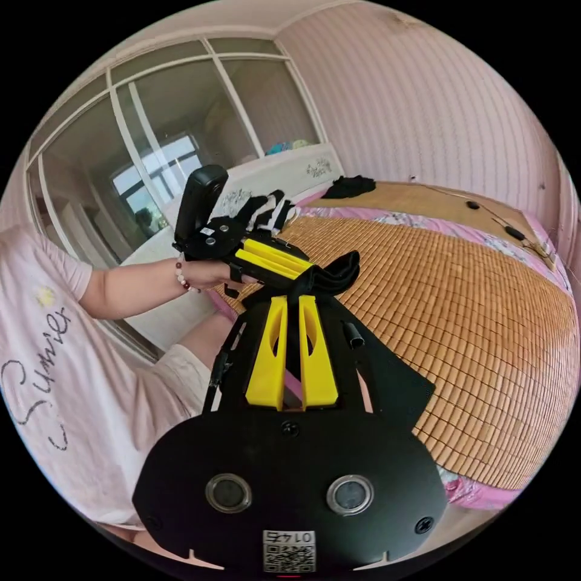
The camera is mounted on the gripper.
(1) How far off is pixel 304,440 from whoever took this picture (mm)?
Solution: 40
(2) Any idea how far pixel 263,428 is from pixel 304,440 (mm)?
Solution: 14
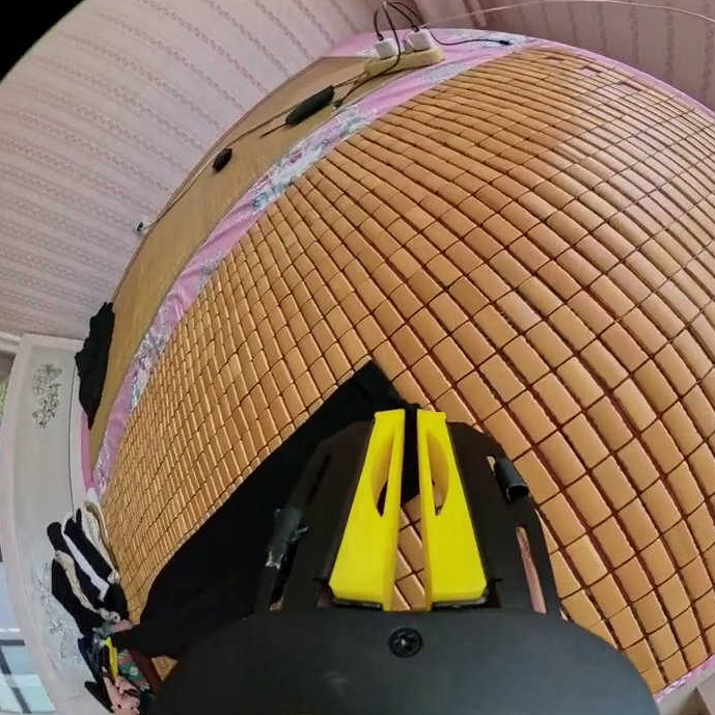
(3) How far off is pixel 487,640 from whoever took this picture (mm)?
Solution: 31
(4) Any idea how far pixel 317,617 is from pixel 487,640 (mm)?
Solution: 33
